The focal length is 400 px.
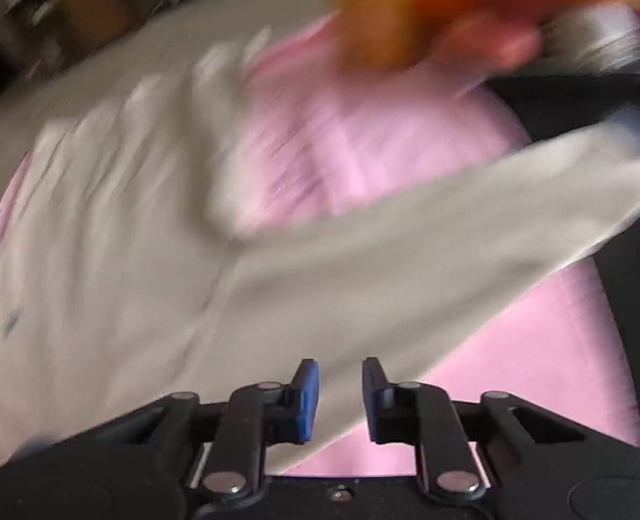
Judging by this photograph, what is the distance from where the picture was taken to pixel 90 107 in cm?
141.0

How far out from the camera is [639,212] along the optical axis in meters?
0.218

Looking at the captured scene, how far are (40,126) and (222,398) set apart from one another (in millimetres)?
2015

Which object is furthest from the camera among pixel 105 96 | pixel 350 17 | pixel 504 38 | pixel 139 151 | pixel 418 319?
pixel 105 96

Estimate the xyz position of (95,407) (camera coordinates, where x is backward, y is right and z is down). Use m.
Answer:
(-0.239, -0.163, 0.103)

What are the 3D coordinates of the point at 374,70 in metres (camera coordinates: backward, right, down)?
(-0.351, 0.050, -0.183)

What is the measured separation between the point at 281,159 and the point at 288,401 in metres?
0.257

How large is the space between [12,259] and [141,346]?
0.270 m

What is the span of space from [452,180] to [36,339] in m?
0.377

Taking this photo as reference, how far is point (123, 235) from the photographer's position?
32.1cm

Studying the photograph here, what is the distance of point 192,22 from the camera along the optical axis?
157.4 centimetres

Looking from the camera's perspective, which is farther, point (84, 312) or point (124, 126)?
point (124, 126)

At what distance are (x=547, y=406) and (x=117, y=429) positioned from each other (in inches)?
7.92

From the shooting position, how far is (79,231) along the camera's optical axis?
34.5 cm

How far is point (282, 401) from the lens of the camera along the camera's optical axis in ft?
0.315

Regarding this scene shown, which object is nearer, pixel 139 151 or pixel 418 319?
pixel 418 319

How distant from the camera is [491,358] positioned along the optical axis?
201 mm

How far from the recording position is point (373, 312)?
0.232 m

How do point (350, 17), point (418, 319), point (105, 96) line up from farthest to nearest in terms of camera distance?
point (105, 96) → point (350, 17) → point (418, 319)

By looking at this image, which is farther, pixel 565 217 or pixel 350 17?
pixel 350 17

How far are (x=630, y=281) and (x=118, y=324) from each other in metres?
0.360

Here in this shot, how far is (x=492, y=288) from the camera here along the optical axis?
221 mm

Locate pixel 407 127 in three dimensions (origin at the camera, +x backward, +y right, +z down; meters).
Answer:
(-0.307, 0.070, -0.108)
